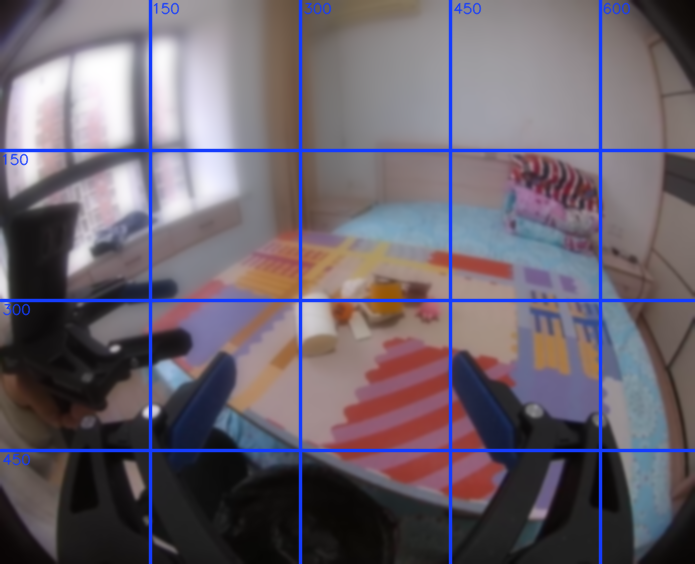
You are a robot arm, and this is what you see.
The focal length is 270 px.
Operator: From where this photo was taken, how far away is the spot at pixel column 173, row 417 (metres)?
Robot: 0.07 meters
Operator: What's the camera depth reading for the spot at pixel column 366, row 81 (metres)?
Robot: 1.72 meters
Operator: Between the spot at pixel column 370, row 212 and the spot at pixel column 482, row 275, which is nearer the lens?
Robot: the spot at pixel column 482, row 275
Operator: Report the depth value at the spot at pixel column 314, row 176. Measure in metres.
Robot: 2.15 meters
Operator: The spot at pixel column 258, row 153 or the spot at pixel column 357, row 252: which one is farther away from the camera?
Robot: the spot at pixel column 258, row 153
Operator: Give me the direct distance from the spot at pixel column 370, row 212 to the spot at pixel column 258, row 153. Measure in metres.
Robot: 0.94 meters
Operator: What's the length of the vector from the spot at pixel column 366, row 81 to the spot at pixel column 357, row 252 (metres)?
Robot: 1.96 meters
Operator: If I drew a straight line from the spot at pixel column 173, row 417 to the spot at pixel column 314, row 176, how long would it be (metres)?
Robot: 2.30 meters
